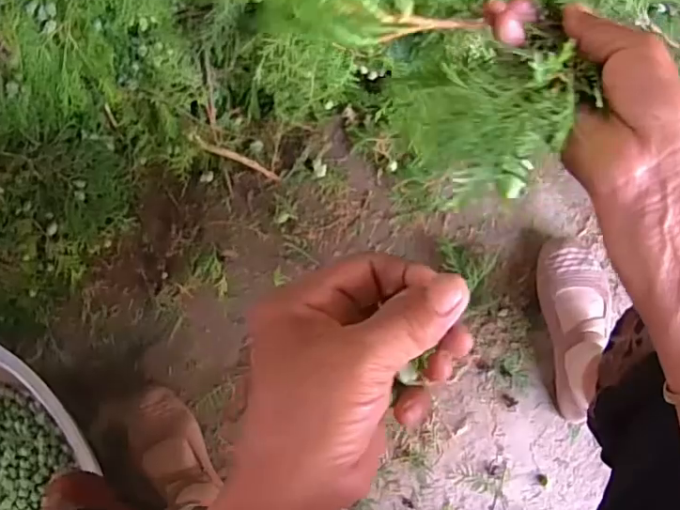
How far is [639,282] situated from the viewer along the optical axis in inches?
8.93

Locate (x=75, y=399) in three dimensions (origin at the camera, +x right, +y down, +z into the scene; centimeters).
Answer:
(-36.1, 20.0, 71.8)

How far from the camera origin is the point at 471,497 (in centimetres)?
67.1

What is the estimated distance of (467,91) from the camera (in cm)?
22.1

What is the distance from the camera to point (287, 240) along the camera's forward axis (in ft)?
2.40

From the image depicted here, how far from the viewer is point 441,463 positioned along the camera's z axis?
681 mm

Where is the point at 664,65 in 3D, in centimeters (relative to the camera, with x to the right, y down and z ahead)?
(14.2, -8.1, 21.4)

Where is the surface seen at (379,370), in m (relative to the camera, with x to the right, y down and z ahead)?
(0.015, 0.044, 0.217)

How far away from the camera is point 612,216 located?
0.23 meters

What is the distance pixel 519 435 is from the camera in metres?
0.68

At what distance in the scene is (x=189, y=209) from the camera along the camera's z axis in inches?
29.58

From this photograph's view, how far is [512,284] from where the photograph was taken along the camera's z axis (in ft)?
2.31
